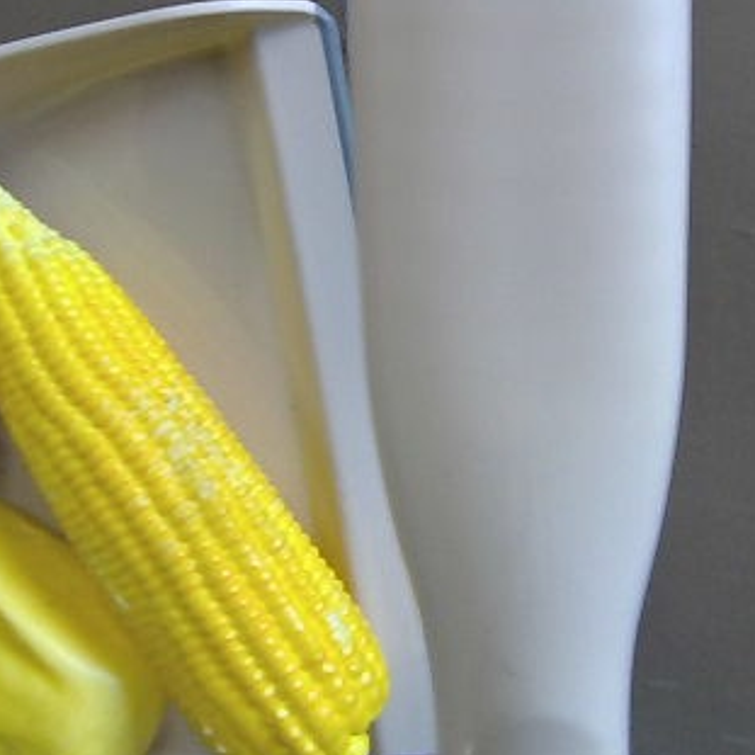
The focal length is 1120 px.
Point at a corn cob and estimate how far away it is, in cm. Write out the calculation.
Position in the image: (256, 637)
Opposite edges: (66, 530), (222, 419)
Apparent size = √((222 - 66)² + (530 - 419)²) = 191 px
Real size ≈ 4.9 cm
Depth = focal length · real size / apparent size = 1120 · 4.9 / 191 = 28.7 cm
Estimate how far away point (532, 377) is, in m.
0.106
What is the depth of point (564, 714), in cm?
10.9
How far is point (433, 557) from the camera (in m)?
0.112
